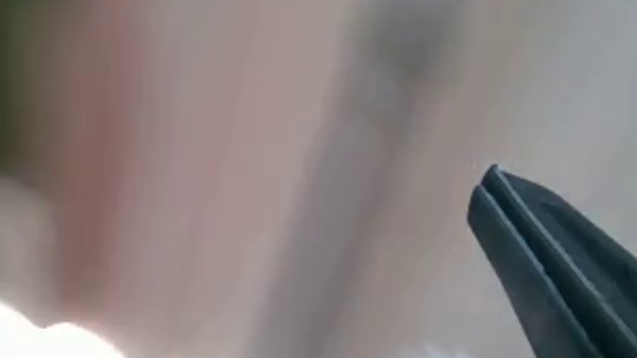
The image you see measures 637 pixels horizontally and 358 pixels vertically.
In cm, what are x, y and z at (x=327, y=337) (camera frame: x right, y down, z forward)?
(1.2, 22.0, 95.6)

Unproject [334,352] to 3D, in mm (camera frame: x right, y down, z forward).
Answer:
(21, 243, 970)

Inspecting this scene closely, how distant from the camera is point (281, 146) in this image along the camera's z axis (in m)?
0.809

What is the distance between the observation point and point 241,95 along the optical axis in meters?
0.782

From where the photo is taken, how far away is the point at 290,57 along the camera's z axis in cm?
75.5

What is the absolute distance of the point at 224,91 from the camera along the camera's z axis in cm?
78.3

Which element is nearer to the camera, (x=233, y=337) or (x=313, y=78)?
(x=313, y=78)

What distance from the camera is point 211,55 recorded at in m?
0.763

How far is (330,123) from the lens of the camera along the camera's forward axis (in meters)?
0.788

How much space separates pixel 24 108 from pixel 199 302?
0.357 metres

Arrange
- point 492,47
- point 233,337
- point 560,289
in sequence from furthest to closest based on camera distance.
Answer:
point 233,337 → point 492,47 → point 560,289

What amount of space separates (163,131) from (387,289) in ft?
1.136

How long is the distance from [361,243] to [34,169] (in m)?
0.434

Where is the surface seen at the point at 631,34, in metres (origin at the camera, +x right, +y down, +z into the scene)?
(0.287, -0.134, 0.723)

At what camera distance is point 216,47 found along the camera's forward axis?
75.8cm

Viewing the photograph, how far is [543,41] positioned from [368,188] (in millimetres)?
235

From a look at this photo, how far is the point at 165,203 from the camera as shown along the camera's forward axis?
0.871m

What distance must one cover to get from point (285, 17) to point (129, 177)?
11.38 inches

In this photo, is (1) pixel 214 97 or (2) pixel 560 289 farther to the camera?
(1) pixel 214 97

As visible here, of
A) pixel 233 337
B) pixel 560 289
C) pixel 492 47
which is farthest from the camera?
pixel 233 337

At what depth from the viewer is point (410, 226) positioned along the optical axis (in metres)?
0.851

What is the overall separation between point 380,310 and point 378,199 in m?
0.177

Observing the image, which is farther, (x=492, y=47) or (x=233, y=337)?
(x=233, y=337)
